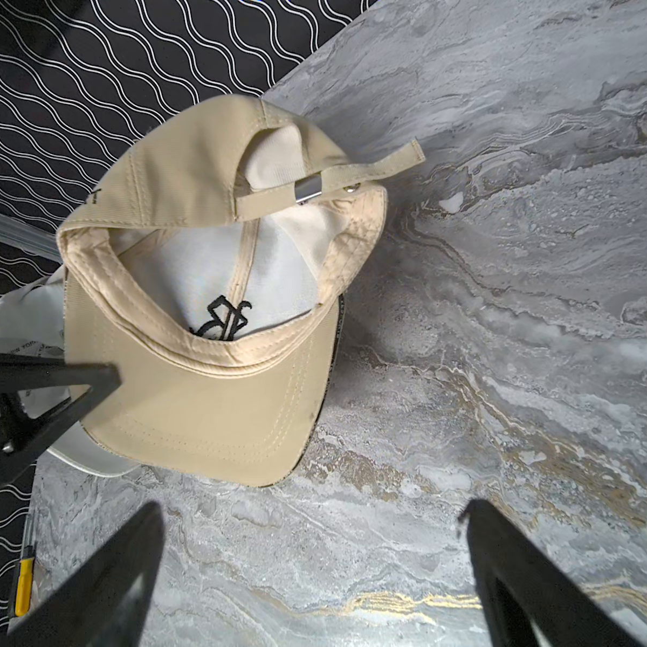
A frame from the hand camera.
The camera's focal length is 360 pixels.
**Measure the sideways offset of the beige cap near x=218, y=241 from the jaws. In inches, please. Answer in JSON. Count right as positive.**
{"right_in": -3.2}

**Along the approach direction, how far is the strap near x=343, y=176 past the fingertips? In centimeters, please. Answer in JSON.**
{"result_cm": 17.6}

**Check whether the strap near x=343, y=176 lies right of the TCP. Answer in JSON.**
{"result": true}

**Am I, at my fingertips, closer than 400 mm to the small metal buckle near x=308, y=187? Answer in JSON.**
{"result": true}

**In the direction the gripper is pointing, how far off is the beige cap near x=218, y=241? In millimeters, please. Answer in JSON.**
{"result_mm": 217}

